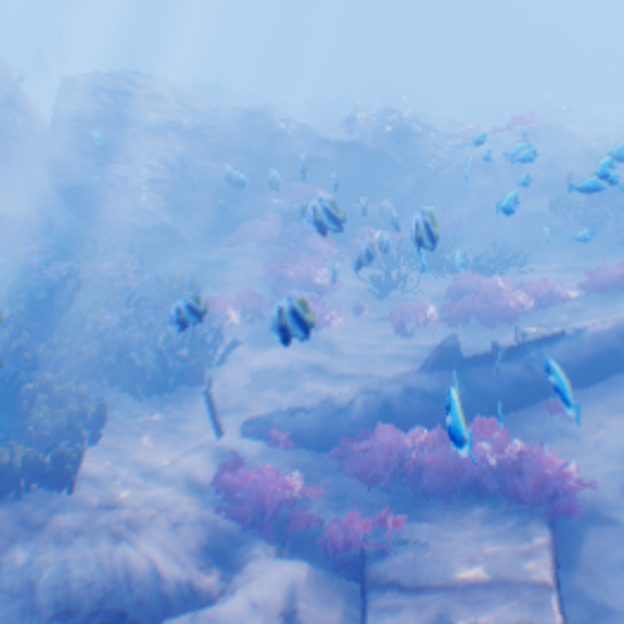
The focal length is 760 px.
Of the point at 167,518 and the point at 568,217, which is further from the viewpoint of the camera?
the point at 568,217

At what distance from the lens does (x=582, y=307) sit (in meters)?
15.3

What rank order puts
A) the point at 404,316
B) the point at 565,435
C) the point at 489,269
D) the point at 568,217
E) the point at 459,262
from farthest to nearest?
the point at 568,217 > the point at 489,269 > the point at 404,316 > the point at 459,262 > the point at 565,435

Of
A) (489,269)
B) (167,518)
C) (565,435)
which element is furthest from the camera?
(489,269)

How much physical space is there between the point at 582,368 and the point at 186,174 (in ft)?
48.3

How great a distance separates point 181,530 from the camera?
411 inches

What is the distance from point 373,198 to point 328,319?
24.5 feet

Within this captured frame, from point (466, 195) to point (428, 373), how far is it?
12.7 metres

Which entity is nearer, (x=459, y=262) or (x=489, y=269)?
(x=459, y=262)

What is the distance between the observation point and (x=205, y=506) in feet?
36.6

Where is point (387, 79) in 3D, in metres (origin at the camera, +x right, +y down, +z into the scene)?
(4.95, -15.08, 46.96)

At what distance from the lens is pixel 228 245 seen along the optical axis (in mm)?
21599

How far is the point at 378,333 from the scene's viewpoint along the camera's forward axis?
1693 centimetres

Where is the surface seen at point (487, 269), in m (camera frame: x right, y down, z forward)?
(4.54, -1.15, 19.06)

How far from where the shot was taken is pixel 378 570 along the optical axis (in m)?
9.15

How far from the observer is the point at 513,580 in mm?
8193

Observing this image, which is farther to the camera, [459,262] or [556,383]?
[459,262]

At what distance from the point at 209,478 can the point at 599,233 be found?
571 inches

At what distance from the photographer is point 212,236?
22.6 metres

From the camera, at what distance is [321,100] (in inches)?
1781

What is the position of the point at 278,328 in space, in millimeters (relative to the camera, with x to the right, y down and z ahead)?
(-256, 92, 7336)

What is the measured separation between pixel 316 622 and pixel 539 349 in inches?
223

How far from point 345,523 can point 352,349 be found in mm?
6209
